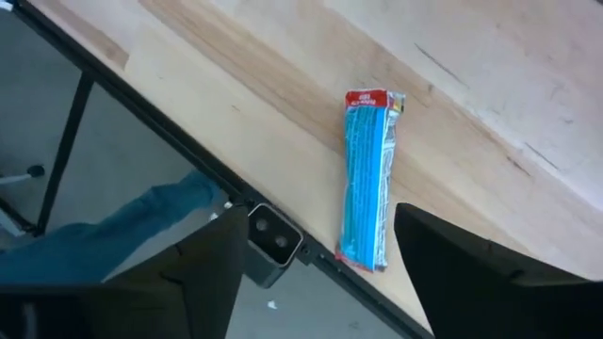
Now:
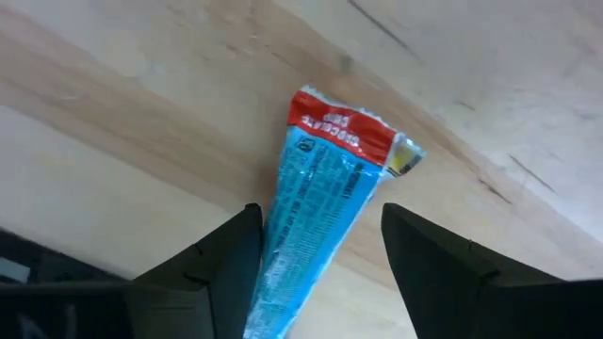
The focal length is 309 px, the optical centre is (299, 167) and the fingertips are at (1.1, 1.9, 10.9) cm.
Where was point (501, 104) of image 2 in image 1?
[515, 111]
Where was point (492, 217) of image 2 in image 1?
[518, 185]
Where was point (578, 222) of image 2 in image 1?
[583, 195]
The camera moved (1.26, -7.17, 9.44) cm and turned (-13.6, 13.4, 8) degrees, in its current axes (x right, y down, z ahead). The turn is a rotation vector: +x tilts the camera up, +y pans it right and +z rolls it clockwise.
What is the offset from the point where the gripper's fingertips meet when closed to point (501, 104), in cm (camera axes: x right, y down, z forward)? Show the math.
In image 1: (515, 111)
Lens distortion: small
Corrected for the turn = (515, 111) rotated by (13.6, -13.4, -8) degrees = (419, 18)
Disparity in y = 18 - 104 = -86 px
Pixels from centre = 18 - 167 = -149 px
Depth = (focal length * move down - pixels from centre * move ahead) / disparity = (309 * (-7.17) - (-149) * 9.44) / (-86) = (-2215.53 - (-1406.56)) / (-86) = -808.97 / (-86) = 9.4 cm
Right of the camera = (x - centre x) * depth / focal length = (501 - 299) * 9.4 / 309 = 6.1 cm
Down from the camera = (y - centre y) * depth / focal length = (104 - 167) * 9.4 / 309 = -1.9 cm
From the fingertips = (right, down, depth) - fingertips = (6.1, -1.9, 9.4) - (1.1, 1.9, 10.9) = (5.0, -3.8, -1.5) cm
If I closed now, would that point be between the fingertips? no
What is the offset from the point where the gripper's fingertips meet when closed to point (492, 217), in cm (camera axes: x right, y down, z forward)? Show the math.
In image 1: (518, 185)
Lens distortion: small
Corrected for the turn = (518, 185) rotated by (13.6, -13.4, -8) degrees = (423, 90)
Disparity in y = 90 - 217 = -127 px
Pixels from centre = 90 - 167 = -77 px
Depth = (focal length * move down - pixels from centre * move ahead) / disparity = (309 * (-7.17) - (-77) * 9.44) / (-127) = (-2215.53 - (-726.88)) / (-127) = -1488.65 / (-127) = 11.7 cm
Right of the camera = (x - centre x) * depth / focal length = (492 - 299) * 11.7 / 309 = 7.3 cm
Down from the camera = (y - centre y) * depth / focal length = (217 - 167) * 11.7 / 309 = 1.9 cm
From the fingertips = (right, down, depth) - fingertips = (7.3, 1.9, 11.7) - (1.1, 1.9, 10.9) = (6.2, 0.0, 0.8) cm
If I closed now, would that point be between the fingertips? no
